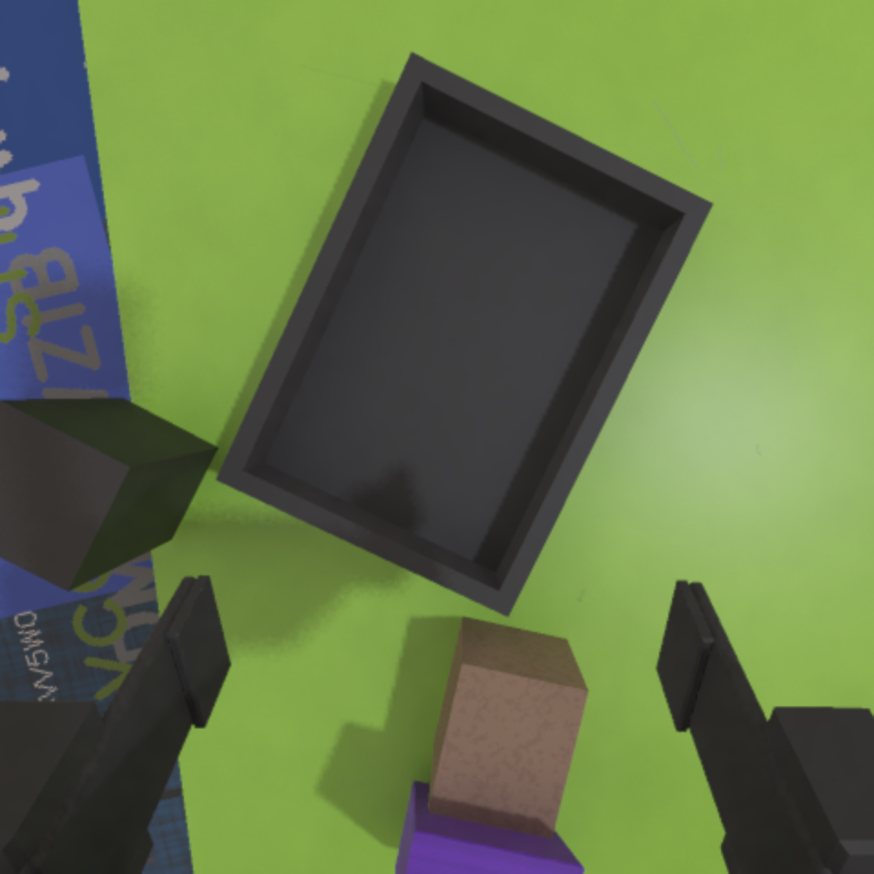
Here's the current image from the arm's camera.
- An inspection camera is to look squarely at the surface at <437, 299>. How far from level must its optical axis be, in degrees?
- 90°
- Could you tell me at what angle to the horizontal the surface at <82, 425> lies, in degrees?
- 90°
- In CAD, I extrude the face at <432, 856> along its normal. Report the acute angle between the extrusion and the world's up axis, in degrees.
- 23°
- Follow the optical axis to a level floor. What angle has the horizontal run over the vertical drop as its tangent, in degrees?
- 5°
